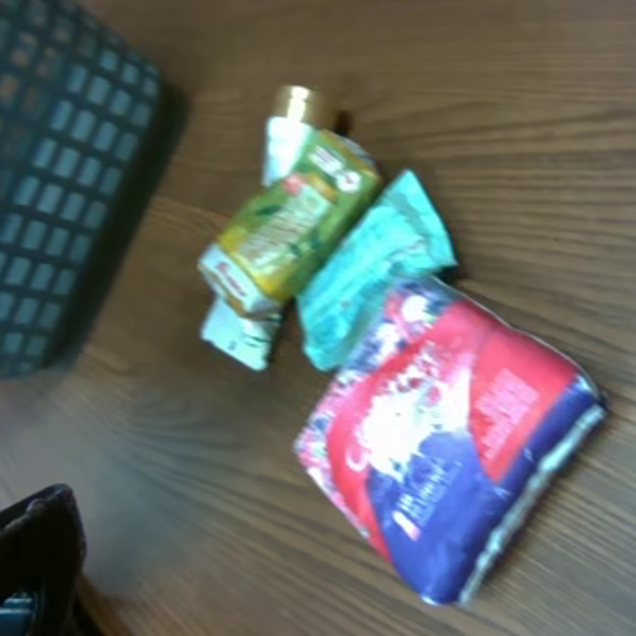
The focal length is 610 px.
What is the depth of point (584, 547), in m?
0.297
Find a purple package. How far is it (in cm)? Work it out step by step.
Position in the image: (456, 413)
Opposite edges: (362, 535), (514, 330)
Span in pixels = √((514 − 362)² + (535 − 330)²) = 255 px
Real span ≈ 13.2 cm
Distance from the camera = focal length × real span ÷ span in pixels = 610 × 13.2 ÷ 255 = 31.6 cm
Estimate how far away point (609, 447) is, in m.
0.302
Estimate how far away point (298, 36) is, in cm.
54.5
